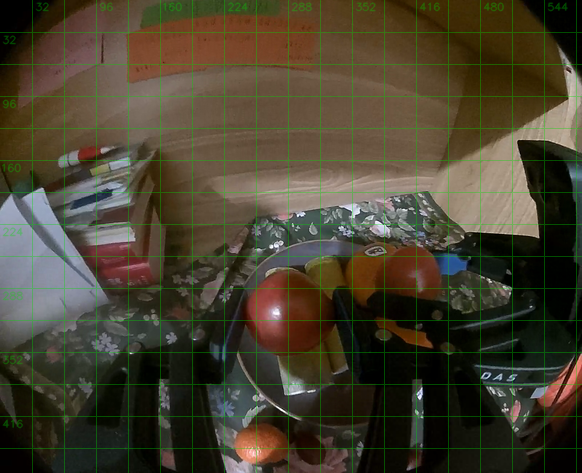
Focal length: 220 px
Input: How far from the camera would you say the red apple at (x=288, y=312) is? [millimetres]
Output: 92mm
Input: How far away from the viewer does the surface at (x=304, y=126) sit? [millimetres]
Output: 254mm
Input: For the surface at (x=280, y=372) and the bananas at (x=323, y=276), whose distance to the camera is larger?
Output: The bananas at (x=323, y=276)
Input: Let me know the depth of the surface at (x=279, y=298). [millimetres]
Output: 95mm
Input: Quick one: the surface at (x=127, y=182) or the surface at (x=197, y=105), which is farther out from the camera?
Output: The surface at (x=197, y=105)
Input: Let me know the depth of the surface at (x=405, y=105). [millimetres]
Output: 267mm
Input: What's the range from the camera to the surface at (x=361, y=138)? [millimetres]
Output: 290mm
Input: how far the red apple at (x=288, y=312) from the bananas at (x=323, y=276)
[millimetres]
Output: 110mm
